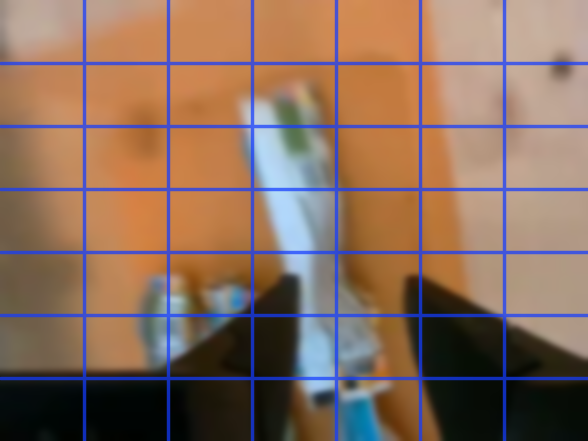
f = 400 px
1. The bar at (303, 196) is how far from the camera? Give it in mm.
158 mm
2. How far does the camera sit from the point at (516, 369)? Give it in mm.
57 mm
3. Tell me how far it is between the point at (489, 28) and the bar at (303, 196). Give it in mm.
104 mm
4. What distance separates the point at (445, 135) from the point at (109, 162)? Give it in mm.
181 mm
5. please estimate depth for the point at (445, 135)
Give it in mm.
169 mm
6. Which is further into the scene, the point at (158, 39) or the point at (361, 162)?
the point at (158, 39)
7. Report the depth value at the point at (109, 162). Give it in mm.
230 mm
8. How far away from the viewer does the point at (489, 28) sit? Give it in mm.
159 mm
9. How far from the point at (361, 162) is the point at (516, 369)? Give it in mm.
134 mm
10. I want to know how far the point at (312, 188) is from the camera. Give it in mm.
160 mm
